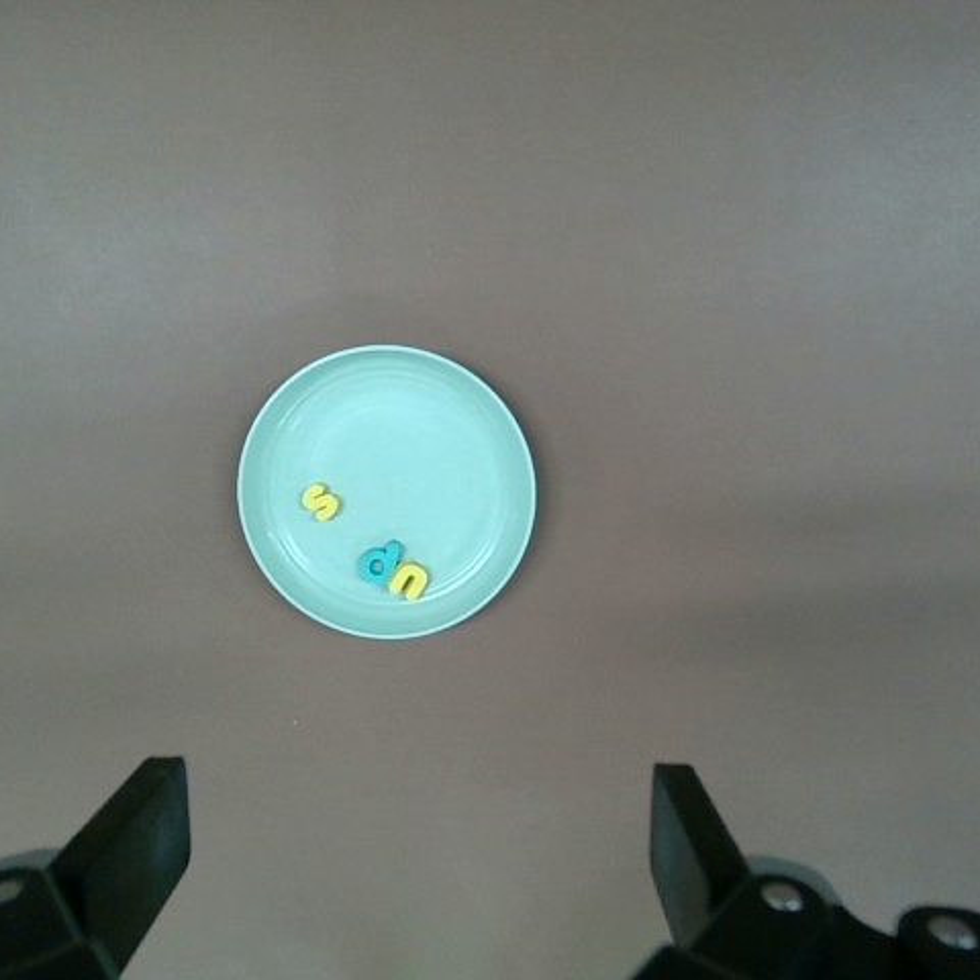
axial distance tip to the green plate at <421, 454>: 0.38 metres
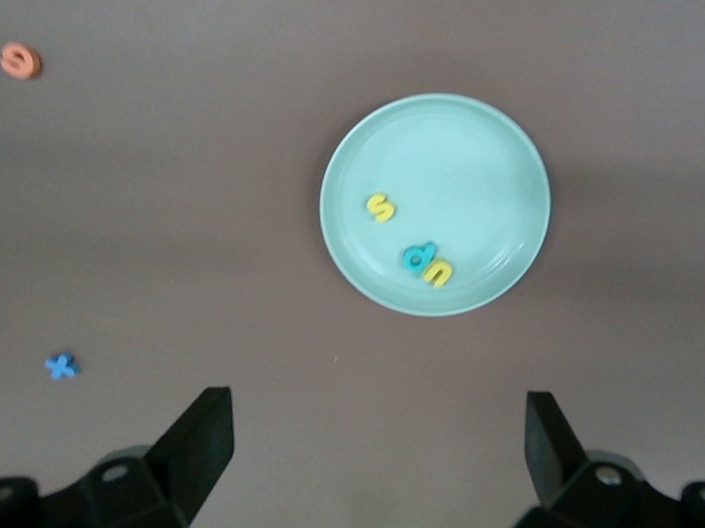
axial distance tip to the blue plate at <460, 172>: 0.29 metres
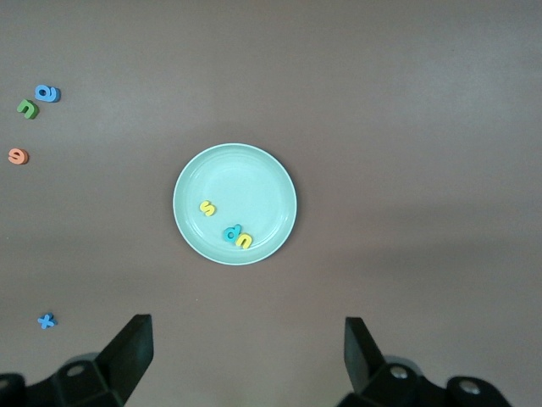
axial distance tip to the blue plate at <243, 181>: 0.38 metres
